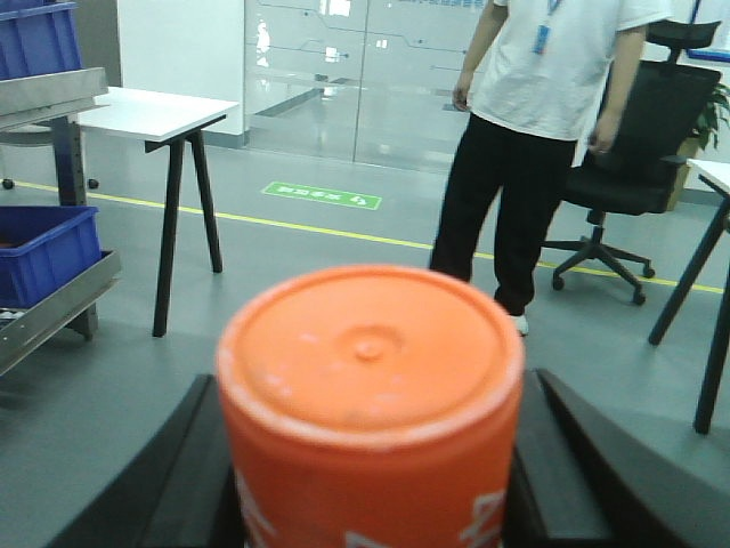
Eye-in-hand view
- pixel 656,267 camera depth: 2854 mm
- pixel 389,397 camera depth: 73 mm
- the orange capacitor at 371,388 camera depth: 75 mm
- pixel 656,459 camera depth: 78 mm
